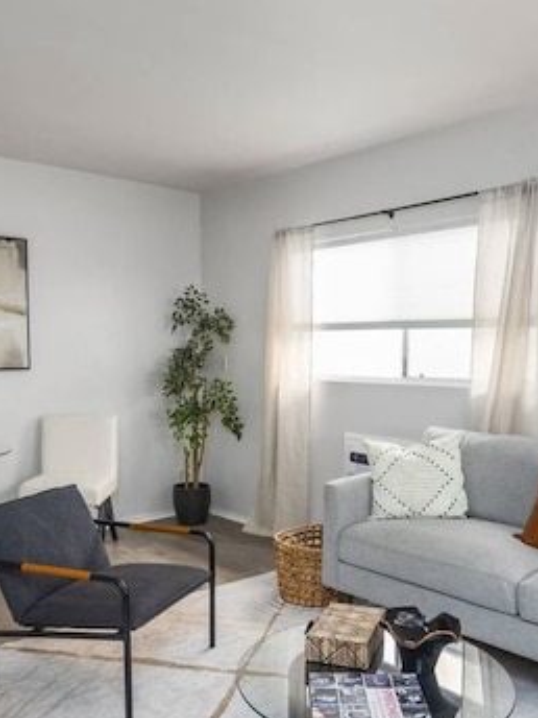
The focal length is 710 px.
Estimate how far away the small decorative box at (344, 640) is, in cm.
206.1
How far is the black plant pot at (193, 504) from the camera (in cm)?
518.0
